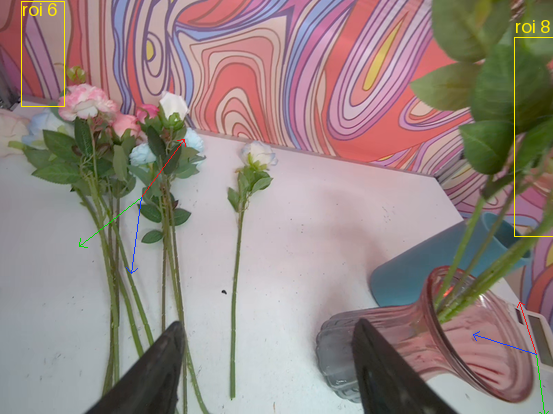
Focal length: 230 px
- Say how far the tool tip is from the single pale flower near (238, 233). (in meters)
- About 0.334 m
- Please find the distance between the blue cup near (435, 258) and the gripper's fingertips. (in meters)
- About 0.357 m
